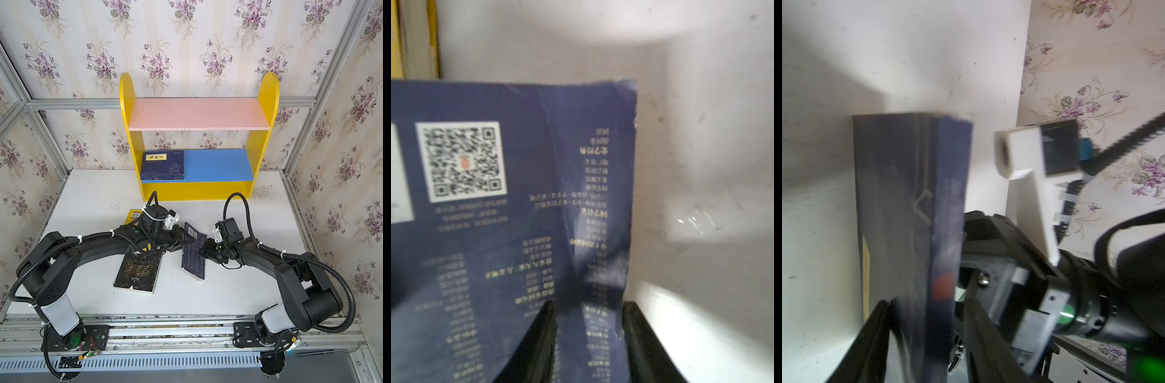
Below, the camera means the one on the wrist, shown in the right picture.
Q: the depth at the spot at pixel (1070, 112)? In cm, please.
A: 55.9 cm
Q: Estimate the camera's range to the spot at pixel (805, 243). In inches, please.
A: 4.8 in
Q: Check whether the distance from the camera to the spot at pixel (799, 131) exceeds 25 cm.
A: no
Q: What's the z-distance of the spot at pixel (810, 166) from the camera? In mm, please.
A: 115 mm
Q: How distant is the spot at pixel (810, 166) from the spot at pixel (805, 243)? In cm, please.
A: 4.8 cm
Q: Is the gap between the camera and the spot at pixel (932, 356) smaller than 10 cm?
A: yes
